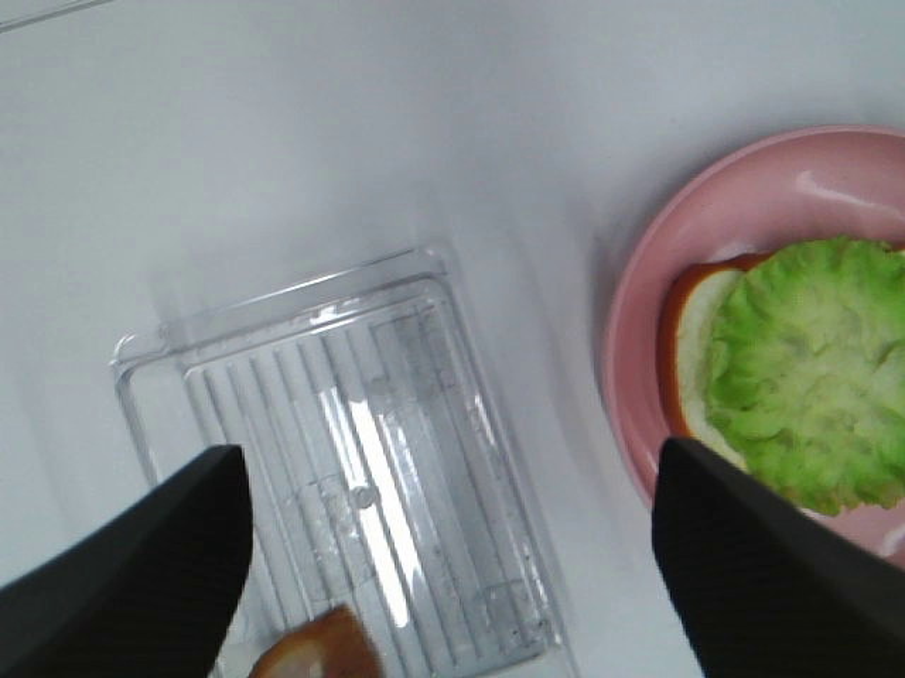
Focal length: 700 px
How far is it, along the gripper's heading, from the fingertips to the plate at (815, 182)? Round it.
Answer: about 21 cm
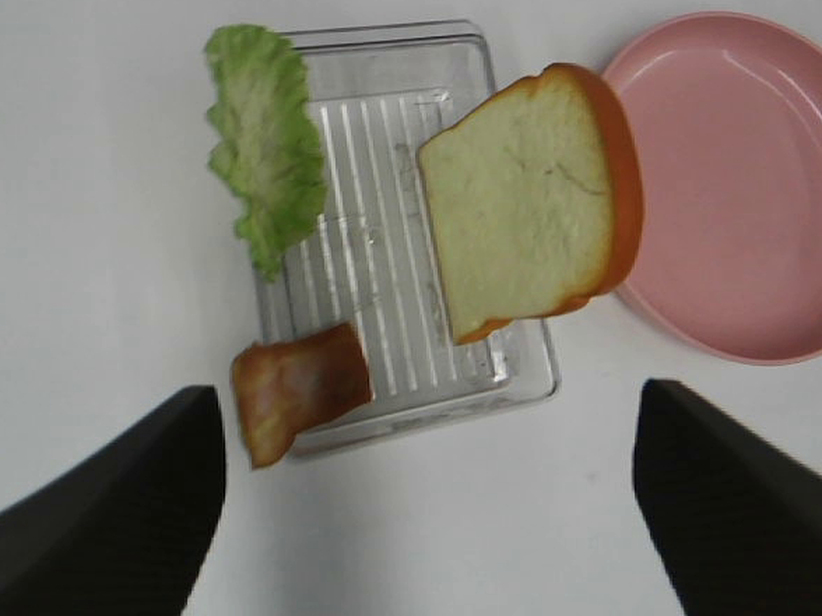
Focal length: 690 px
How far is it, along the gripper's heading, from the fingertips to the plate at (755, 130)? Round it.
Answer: about 33 cm
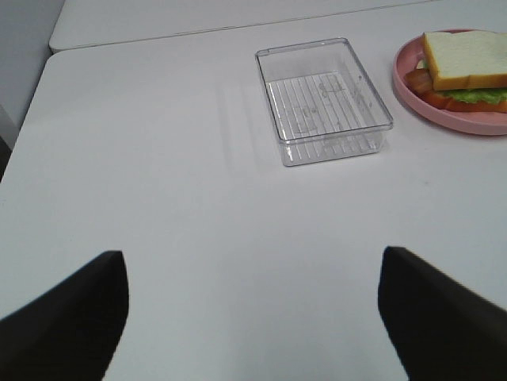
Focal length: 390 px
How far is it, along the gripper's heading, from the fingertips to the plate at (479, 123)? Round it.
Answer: about 35 cm
